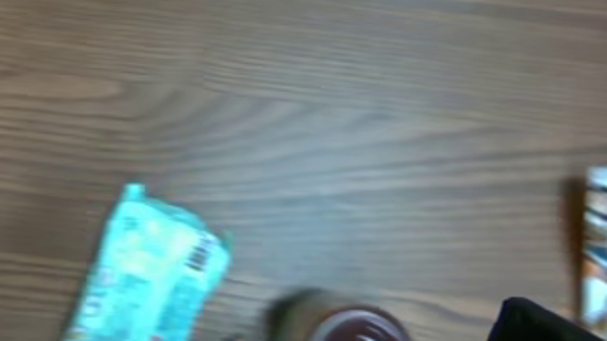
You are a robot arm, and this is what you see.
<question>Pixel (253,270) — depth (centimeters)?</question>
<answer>39.9 centimeters</answer>
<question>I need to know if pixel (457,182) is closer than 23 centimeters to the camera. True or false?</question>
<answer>false</answer>
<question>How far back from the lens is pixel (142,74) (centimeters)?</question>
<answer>40.0 centimeters</answer>
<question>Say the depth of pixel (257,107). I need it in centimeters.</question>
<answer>41.4 centimeters</answer>
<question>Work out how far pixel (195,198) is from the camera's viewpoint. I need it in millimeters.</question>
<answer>397 millimeters</answer>
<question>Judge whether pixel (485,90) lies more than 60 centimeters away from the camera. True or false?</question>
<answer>false</answer>
